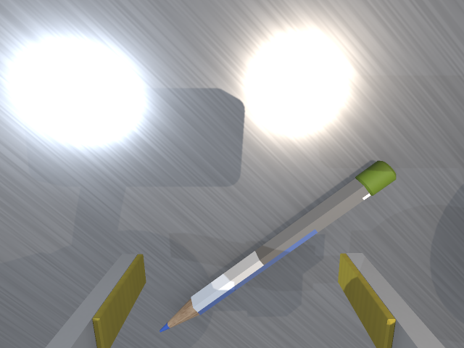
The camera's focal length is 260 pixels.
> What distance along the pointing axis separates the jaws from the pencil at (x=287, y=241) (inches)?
0.5 in
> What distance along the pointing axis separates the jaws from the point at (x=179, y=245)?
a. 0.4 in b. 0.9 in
b
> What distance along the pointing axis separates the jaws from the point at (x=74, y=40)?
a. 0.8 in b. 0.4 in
a
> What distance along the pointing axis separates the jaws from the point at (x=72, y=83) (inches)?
0.8 in
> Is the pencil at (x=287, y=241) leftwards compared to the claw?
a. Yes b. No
b
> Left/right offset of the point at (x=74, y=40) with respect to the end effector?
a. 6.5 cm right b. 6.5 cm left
b
